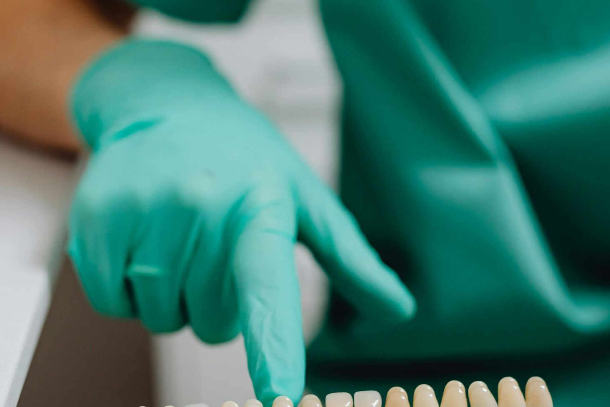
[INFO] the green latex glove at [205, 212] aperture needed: 11.6 cm
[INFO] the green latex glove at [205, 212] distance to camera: 53.4 cm
